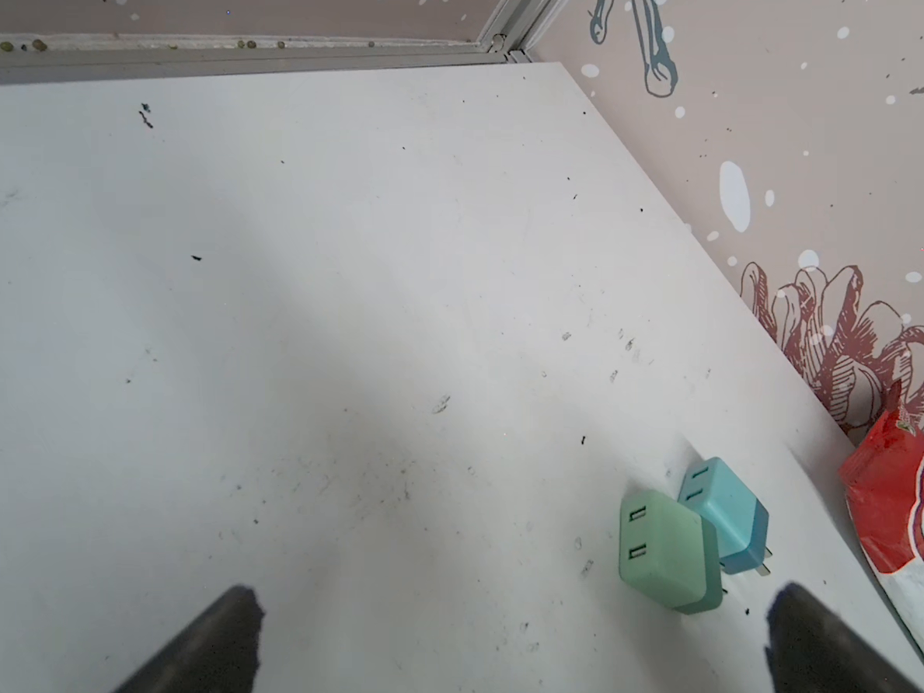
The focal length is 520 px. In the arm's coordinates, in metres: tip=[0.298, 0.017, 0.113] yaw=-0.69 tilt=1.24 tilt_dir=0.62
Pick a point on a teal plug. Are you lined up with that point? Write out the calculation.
Teal plug: at (666, 541)
Where the gripper would land if lowered straight down: (294, 679)
Offset right in the image: about 0.153 m
Offset up in the image: about 0.058 m
Image right, in the arm's axes = (cos(yaw), sin(yaw)) = (cos(-0.69), sin(-0.69)) = (0.771, -0.637)
Image up, in the arm's axes = (-sin(yaw), cos(yaw)) = (0.637, 0.771)
Move = offset right * image right + offset up * image up = 0.153 * (0.771, -0.637) + 0.058 * (0.637, 0.771) = (0.155, -0.053) m
Goal = tip + move = (0.298, 0.017) + (0.155, -0.053) = (0.453, -0.036) m
Length of the move = sqrt(0.155^2 + (-0.053)^2) = 0.164 m
Lined up (within 0.02 m)? 0.164 >= 0.02, so no
